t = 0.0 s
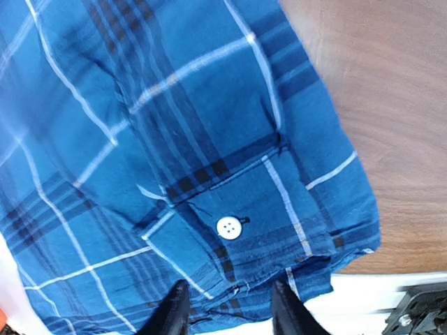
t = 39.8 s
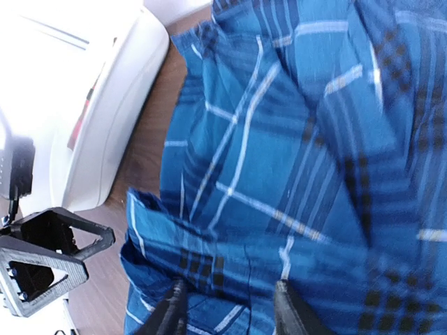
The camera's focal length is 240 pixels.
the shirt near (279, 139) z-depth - 13.6cm
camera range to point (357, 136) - 11.1cm
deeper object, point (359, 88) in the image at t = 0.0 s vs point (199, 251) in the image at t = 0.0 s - point (199, 251) in the image at t = 0.0 s
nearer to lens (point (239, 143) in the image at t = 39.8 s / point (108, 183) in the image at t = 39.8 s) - point (239, 143) in the image at t = 39.8 s
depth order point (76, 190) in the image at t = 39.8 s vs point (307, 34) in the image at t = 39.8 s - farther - point (76, 190) in the image at t = 39.8 s
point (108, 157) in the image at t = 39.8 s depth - 29.7cm
